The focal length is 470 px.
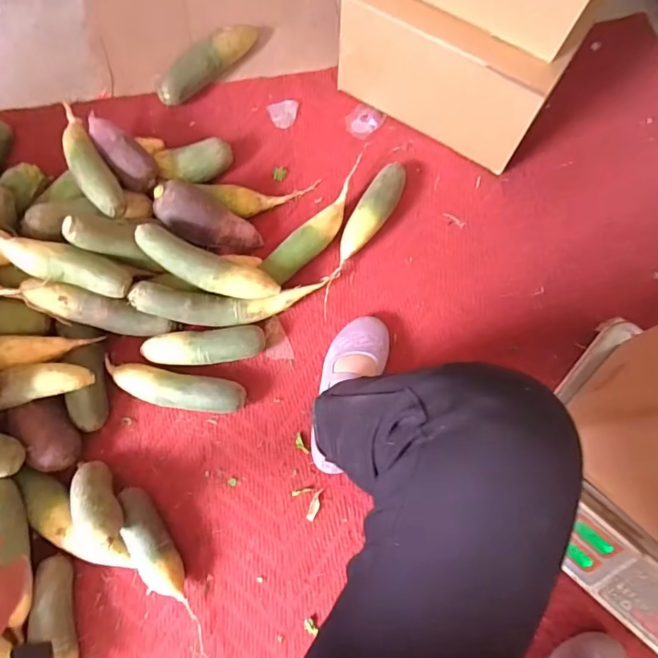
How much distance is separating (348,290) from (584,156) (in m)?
0.496

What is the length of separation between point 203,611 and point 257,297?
0.451 m

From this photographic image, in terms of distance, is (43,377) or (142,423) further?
(142,423)

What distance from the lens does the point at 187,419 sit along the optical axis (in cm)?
72.4

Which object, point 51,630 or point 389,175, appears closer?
point 51,630

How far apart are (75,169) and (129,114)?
206 mm

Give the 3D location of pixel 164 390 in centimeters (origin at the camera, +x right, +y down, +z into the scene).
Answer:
(-24.3, 9.1, 69.0)

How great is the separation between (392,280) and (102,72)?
714 mm

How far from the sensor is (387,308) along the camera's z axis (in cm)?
77.2

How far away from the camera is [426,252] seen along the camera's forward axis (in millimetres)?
796

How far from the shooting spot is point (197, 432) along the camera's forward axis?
28.30 inches

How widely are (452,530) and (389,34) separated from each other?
748mm

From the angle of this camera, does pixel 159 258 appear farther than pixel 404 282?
No

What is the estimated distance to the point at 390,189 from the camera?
0.780m

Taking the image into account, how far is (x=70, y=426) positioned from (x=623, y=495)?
0.736m

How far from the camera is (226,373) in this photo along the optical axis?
73.9 centimetres

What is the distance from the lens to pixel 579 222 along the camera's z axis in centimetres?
81.0

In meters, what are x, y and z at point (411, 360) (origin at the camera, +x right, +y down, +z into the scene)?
(0.132, 0.050, 0.748)

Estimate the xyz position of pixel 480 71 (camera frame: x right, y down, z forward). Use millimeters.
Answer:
(228, -387, 703)

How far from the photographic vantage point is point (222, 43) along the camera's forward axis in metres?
0.842

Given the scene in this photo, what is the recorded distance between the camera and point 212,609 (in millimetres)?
653

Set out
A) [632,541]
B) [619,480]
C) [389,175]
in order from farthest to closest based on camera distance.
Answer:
[389,175], [632,541], [619,480]

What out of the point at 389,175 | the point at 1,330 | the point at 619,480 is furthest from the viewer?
the point at 389,175
